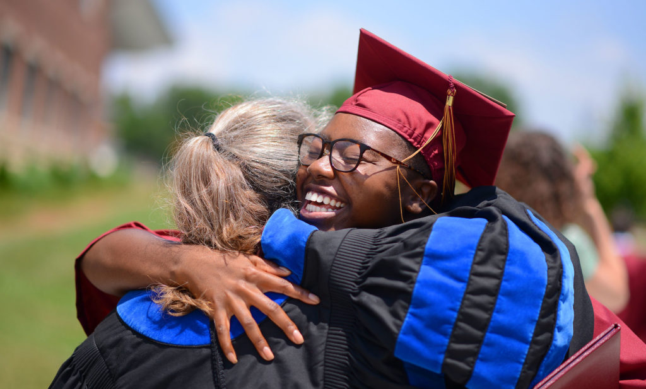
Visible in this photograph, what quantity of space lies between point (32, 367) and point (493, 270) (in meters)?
5.37

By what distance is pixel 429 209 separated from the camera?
82.6 inches

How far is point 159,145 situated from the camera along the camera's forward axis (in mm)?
73438

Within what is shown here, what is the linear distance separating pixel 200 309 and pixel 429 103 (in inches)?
46.8

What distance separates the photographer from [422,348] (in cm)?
144

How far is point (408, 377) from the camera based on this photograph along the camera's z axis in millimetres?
1549

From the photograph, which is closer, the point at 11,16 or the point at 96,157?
the point at 11,16

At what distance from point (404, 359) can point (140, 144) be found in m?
77.0

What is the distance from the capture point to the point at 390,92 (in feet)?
6.97

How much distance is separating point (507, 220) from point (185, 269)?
1098 millimetres

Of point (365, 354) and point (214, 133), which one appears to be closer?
point (365, 354)

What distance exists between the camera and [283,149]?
2.22m

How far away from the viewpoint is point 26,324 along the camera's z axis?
6316 millimetres

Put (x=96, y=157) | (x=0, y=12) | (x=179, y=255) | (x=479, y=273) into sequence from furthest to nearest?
(x=96, y=157), (x=0, y=12), (x=179, y=255), (x=479, y=273)

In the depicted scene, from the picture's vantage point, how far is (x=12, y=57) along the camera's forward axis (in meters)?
13.0

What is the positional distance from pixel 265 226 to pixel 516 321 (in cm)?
85

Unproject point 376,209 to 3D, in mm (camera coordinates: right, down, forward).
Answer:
(205, 58, 1993)

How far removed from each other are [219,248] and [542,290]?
109 centimetres

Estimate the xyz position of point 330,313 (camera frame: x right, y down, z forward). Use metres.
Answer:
(0.02, 0.38, 1.66)

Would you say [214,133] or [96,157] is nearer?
[214,133]

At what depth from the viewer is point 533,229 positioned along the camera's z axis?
1.60 meters

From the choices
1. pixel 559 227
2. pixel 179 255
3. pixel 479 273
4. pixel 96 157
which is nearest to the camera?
pixel 479 273

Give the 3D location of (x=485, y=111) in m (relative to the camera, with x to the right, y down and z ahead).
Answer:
(0.63, -0.32, 2.01)
